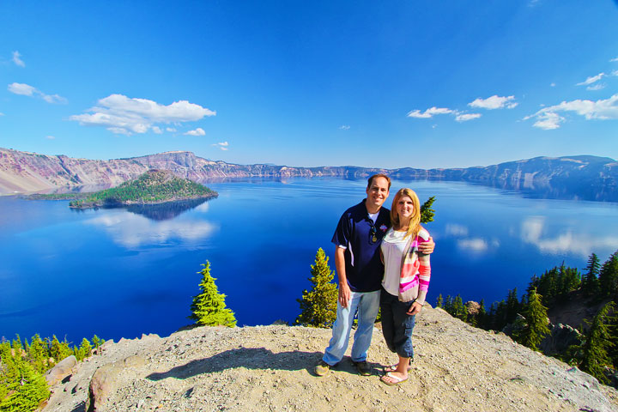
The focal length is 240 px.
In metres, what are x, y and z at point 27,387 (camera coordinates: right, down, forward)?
(-13.31, 8.59, 11.37)

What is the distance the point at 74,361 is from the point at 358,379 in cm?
2476

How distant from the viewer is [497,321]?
3509cm

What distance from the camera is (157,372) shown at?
682 cm

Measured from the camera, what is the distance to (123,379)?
253 inches

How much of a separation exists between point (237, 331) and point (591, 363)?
18.7 m

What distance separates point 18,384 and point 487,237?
95584mm

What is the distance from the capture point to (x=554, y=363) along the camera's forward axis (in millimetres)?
7875

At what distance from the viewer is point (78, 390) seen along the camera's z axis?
10.7m

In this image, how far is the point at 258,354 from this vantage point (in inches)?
257

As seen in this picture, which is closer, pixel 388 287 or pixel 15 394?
pixel 388 287

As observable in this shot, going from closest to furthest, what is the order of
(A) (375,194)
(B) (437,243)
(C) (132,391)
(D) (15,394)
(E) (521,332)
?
(A) (375,194) → (C) (132,391) → (D) (15,394) → (E) (521,332) → (B) (437,243)

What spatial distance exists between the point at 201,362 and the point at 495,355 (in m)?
8.45

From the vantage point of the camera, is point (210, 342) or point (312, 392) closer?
point (312, 392)

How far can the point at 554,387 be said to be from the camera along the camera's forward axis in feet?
18.4

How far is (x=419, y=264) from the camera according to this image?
399 cm

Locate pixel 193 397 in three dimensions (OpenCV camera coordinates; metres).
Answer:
(-2.31, 3.84, 4.81)

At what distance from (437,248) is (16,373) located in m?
75.8

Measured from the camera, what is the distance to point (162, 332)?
1469 inches

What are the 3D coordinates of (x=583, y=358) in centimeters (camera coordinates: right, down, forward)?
(1526, 848, 1336)

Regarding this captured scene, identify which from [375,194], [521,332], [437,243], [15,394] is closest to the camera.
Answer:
[375,194]

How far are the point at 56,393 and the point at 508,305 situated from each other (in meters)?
47.2

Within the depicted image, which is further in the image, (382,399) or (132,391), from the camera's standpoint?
(132,391)
